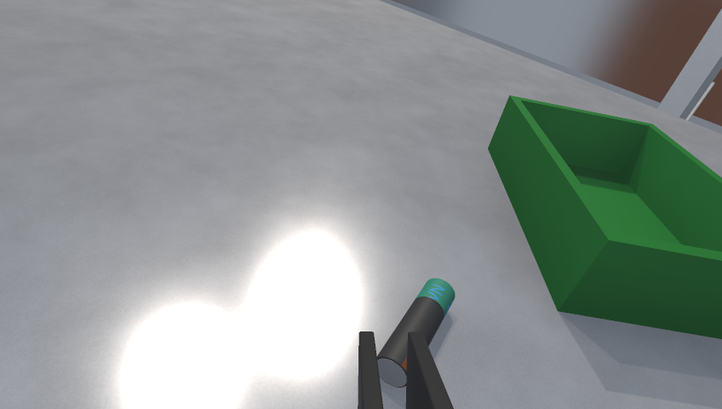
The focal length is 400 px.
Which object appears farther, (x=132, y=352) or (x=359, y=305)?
(x=359, y=305)

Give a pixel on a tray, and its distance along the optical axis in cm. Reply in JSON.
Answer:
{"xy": [633, 202], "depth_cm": 29.6}

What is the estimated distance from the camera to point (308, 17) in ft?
1.950

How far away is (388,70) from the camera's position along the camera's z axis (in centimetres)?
45.7

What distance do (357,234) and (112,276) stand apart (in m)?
0.112

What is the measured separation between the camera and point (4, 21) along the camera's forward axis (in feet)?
1.205

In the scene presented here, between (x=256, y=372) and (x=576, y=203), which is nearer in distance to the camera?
(x=256, y=372)

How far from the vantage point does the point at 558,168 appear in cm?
21.8

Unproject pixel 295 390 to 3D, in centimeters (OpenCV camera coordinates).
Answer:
(-2.3, 6.5, 14.1)

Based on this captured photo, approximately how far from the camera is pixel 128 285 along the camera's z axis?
0.535 feet

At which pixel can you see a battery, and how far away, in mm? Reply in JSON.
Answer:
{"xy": [415, 319], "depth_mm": 157}

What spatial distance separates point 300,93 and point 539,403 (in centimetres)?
29.5

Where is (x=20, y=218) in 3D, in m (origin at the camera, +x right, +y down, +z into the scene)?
(-0.154, 0.006, 0.181)

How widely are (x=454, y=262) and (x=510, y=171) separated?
0.340 feet

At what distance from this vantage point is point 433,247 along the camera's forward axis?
0.217 meters

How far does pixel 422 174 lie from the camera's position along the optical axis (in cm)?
27.9

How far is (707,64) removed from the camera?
1323 mm

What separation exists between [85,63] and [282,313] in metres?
0.297
